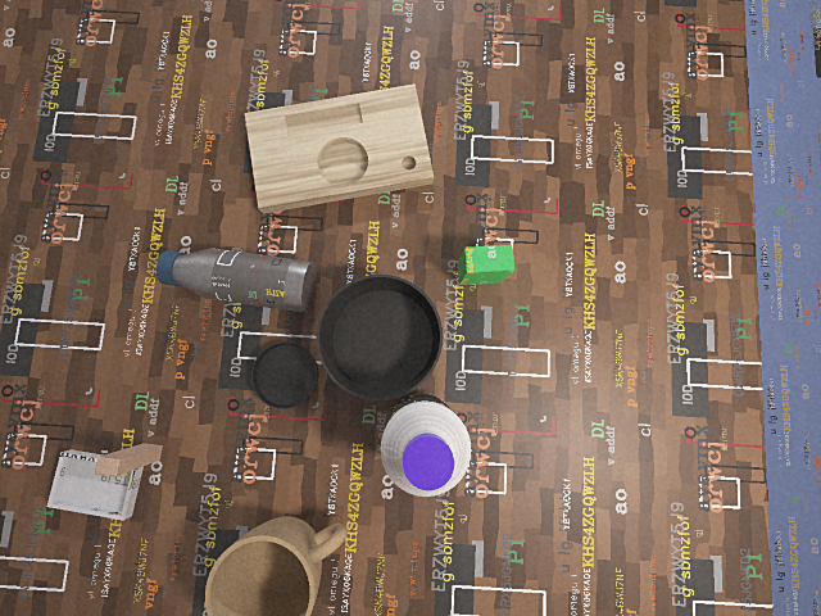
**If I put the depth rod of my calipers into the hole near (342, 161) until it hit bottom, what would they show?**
1.1 cm

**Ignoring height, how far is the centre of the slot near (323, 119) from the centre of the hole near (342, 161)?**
4.6 cm

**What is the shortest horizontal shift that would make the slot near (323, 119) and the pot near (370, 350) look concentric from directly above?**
21.5 cm

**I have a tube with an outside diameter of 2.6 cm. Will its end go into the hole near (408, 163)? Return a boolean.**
false

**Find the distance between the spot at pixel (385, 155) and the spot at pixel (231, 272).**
17.5 cm

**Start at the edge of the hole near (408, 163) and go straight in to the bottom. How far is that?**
1.0 cm

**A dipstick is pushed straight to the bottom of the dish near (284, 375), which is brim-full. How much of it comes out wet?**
0.8 cm

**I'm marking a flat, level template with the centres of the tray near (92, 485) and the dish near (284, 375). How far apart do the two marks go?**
18.6 cm

